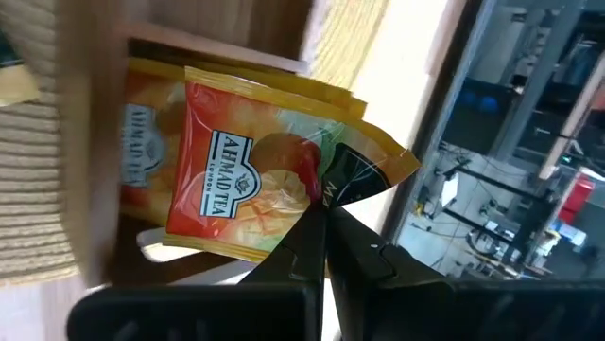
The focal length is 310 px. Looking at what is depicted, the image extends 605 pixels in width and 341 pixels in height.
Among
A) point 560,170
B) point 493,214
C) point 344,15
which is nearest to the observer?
point 344,15

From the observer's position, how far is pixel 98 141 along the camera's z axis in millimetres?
91

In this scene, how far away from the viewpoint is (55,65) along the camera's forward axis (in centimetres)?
10.5

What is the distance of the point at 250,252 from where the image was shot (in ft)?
0.374

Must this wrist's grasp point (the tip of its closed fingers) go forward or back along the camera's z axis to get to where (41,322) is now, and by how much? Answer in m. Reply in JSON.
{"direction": "forward", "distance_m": 0.033}

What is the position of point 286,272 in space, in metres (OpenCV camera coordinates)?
(-0.003, 0.021, 0.062)

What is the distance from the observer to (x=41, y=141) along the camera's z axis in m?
0.112

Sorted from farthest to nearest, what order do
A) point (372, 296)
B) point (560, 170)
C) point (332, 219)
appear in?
point (560, 170)
point (332, 219)
point (372, 296)

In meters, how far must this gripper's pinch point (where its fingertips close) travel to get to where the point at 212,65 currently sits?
0.069

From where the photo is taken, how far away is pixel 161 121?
0.346 ft

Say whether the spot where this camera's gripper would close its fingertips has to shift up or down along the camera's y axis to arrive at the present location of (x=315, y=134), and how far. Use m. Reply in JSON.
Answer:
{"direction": "up", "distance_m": 0.030}

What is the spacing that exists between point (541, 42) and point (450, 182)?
4.188 feet

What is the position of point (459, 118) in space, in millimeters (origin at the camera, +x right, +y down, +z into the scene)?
(1196, -368, 2300)

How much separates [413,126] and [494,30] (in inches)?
108.64

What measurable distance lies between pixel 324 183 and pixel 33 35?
107mm

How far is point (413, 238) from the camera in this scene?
3.198 m

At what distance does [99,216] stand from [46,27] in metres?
0.065

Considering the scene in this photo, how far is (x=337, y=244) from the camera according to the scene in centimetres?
8.7

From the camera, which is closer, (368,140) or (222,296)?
(222,296)

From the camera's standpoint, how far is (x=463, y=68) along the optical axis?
0.325 meters

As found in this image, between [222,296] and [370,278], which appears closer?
[222,296]

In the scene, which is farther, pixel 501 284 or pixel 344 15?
pixel 344 15

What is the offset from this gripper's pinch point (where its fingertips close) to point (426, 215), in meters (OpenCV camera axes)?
(1.255, 0.458, 2.972)

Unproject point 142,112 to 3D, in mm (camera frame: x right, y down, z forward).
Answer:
(-54, -19, 103)

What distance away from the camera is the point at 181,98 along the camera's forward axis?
104 mm

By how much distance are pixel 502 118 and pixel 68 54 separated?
2.500m
